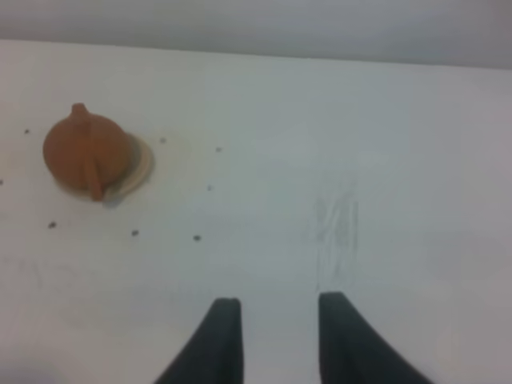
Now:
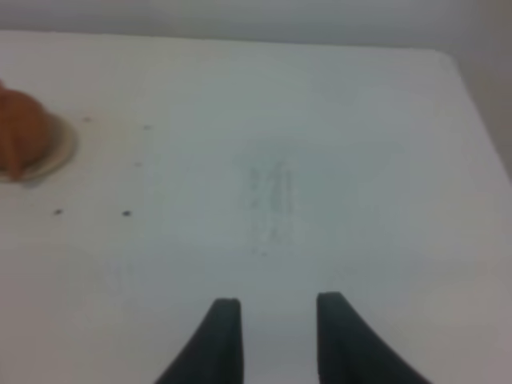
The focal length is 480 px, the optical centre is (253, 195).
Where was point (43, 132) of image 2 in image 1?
[123, 153]
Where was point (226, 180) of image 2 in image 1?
[291, 207]
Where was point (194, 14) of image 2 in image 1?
[267, 28]
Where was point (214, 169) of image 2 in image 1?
[280, 195]
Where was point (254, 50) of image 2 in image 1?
[325, 67]
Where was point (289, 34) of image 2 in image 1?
[362, 47]
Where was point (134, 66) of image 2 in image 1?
[207, 83]
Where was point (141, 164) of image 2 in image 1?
[211, 187]
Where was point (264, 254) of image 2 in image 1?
[326, 288]
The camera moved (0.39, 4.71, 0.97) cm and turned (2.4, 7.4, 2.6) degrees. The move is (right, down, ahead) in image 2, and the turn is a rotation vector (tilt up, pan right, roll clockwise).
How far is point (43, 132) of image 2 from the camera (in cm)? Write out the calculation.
Match in image 1: (123, 153)
Lens distortion: small
With the camera's turn undone = (123, 153) rotated by (-2.4, -7.4, -2.6) degrees = (53, 179)
Disparity in y = 179 - 132 = 47 px
Pixels from centre = 179 - 195 = -16 px
Depth = (focal length · move down - pixels from centre · move ahead) / disparity = (480 · 4.71 - (-16) · 0.97) / 47 = (2260.8 - (-15.52)) / 47 = 2276.32 / 47 = 48.4 cm
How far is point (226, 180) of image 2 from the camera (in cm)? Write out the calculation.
Match in image 1: (291, 207)
Lens distortion: small
With the camera's turn undone = (291, 207) rotated by (-2.4, -7.4, -2.6) degrees = (230, 227)
Disparity in y = 227 - 180 = 47 px
Pixels from centre = 227 - 195 = 32 px
Depth = (focal length · move down - pixels from centre · move ahead) / disparity = (480 · 4.71 - 32 · 0.97) / 47 = (2260.8 - 31.04) / 47 = 2229.76 / 47 = 47.4 cm
